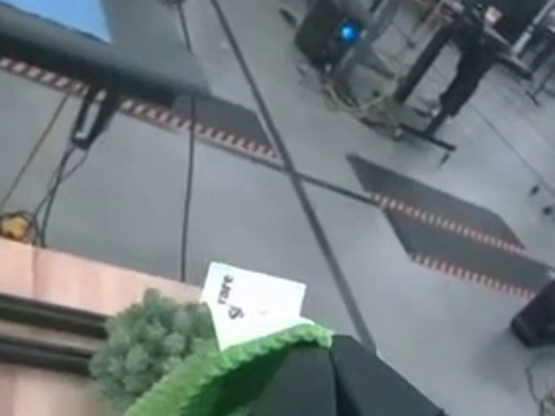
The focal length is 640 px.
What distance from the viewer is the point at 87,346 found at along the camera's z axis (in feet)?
2.168

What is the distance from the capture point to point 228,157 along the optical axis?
3.347 meters

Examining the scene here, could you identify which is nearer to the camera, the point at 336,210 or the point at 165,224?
the point at 165,224

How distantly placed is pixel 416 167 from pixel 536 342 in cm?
171.6

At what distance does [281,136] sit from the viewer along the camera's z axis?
12.988ft

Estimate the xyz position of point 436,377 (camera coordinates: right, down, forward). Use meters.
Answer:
(0.687, 0.739, 2.742)

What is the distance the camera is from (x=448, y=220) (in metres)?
4.285

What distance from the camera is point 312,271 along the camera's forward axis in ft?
9.522

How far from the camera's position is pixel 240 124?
376.4 cm

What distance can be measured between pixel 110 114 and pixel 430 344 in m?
2.095

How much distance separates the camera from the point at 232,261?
103.67 inches

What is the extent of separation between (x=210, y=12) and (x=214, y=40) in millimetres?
606

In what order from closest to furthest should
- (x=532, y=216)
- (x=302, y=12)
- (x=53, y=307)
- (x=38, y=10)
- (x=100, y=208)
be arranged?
(x=53, y=307) < (x=38, y=10) < (x=100, y=208) < (x=532, y=216) < (x=302, y=12)

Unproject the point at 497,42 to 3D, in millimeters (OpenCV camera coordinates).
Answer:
(1611, -1213, 4828)

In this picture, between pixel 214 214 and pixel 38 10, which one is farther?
pixel 214 214

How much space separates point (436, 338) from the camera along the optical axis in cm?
301.9

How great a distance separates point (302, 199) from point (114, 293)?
2695mm

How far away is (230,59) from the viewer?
4540mm

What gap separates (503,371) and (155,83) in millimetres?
2685

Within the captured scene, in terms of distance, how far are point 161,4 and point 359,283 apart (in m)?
2.054

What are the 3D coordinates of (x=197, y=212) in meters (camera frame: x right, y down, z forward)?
(-0.356, 0.025, 2.789)

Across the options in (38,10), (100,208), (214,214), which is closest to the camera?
(38,10)

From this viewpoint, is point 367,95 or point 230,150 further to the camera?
point 367,95
